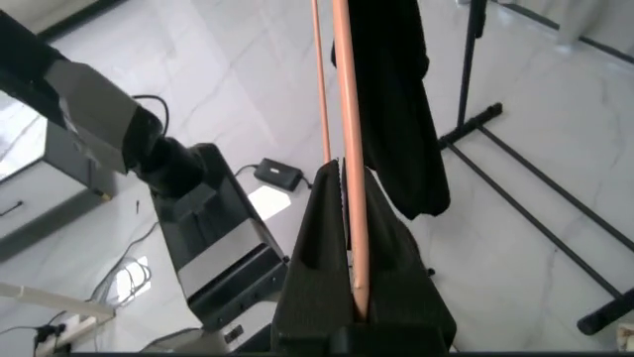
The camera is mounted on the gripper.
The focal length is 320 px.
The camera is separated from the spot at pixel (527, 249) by 1008 mm.
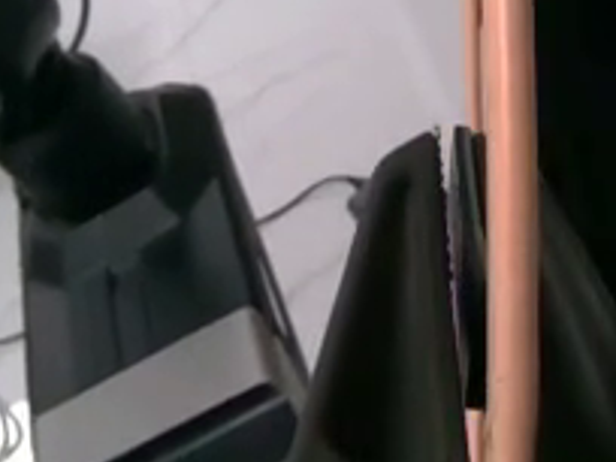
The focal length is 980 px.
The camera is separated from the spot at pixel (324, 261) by 1476 mm.
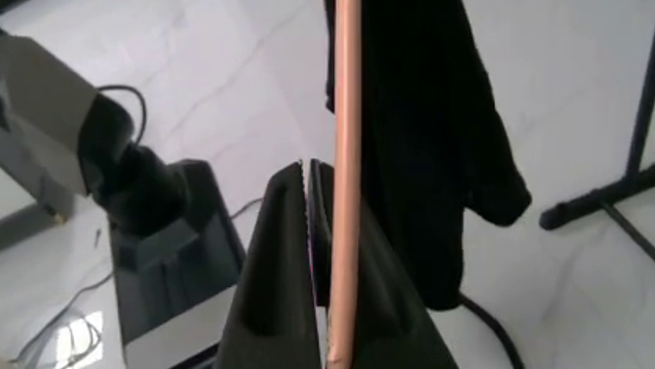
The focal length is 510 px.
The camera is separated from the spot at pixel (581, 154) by 1350 mm.
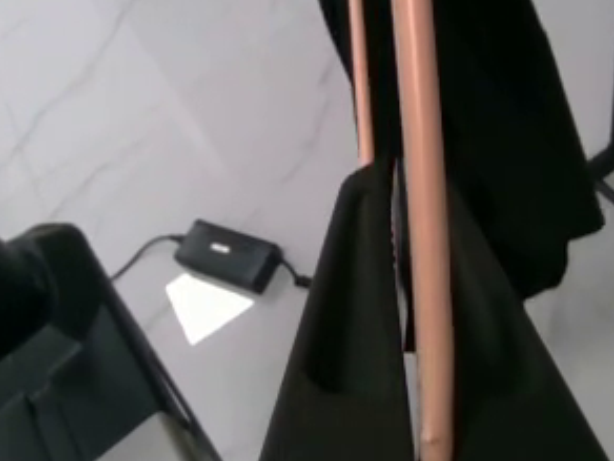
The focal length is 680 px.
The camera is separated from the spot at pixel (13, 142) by 1827 mm.
